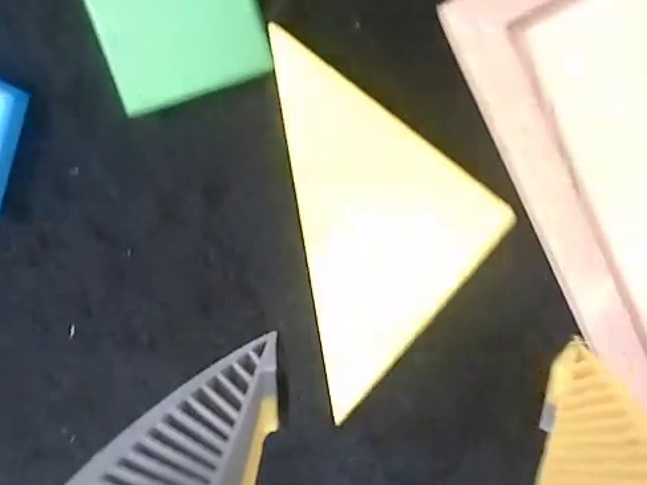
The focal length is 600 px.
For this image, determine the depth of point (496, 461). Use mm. 163 millimetres
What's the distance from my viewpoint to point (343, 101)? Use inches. 5.1 inches
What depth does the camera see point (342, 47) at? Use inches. 5.3 inches
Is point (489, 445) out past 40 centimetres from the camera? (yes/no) no
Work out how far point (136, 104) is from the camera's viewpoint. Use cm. 13.3 centimetres
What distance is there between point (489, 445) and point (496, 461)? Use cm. 0.5 centimetres
